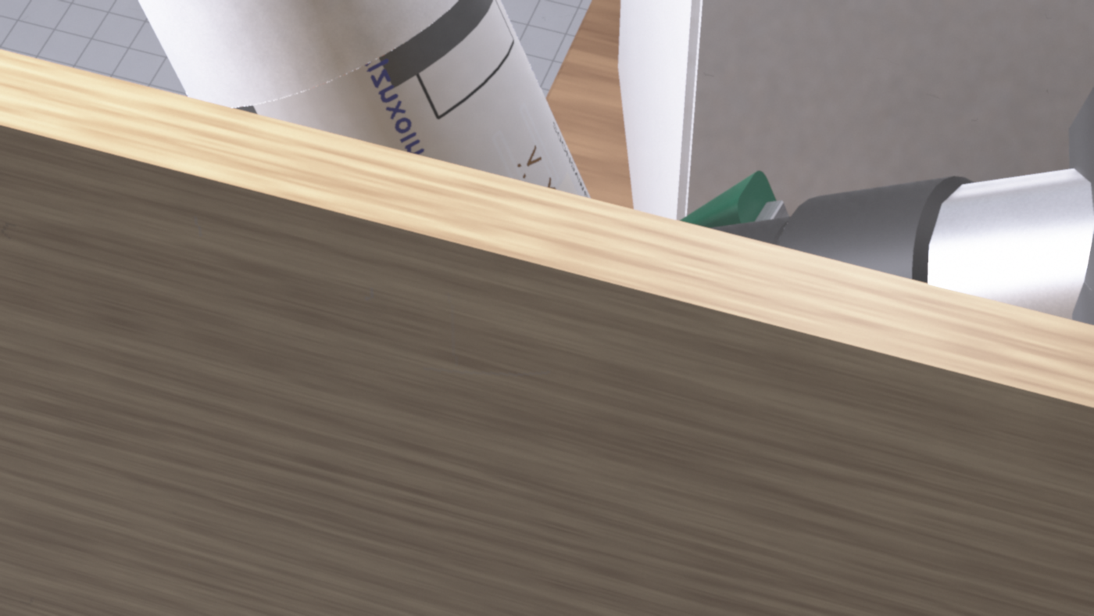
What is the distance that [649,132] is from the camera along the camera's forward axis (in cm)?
111.4

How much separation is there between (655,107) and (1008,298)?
42.3 centimetres

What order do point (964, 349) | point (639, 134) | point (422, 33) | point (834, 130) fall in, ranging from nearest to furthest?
1. point (964, 349)
2. point (422, 33)
3. point (834, 130)
4. point (639, 134)

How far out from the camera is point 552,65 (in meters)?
2.414

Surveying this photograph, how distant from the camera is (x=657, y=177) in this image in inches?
42.77

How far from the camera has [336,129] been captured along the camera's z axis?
71.3cm

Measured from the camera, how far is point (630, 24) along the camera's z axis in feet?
3.899

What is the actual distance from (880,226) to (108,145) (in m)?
0.224

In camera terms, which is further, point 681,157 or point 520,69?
point 681,157

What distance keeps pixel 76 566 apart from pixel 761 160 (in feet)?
1.254

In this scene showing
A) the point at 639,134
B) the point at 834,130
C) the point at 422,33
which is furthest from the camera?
the point at 639,134

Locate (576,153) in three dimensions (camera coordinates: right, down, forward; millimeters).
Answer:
(13, -69, 1229)

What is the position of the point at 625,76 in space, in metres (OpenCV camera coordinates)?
(0.035, -0.103, 1.225)

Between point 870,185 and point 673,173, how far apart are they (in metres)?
0.074

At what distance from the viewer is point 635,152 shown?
46.71 inches

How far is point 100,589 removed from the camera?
68.8 centimetres

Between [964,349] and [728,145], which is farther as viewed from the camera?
[728,145]

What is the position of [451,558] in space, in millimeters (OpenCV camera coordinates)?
(-22, 57, 626)

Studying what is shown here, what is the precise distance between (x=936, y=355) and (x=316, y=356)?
138mm

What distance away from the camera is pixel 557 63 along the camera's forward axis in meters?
2.415

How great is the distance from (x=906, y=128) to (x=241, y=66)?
343 mm

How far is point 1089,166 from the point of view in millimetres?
681
